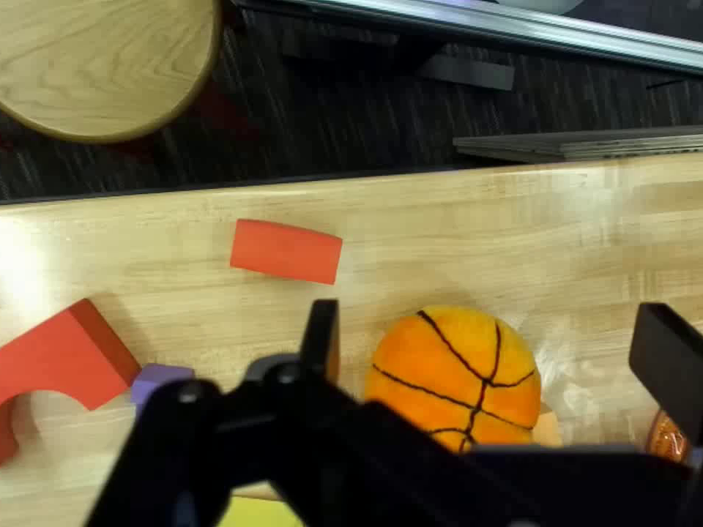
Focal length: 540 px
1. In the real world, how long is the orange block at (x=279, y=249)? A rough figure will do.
8 cm
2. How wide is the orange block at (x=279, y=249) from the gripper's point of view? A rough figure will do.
4 cm
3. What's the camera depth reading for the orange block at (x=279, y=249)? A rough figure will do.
42 cm
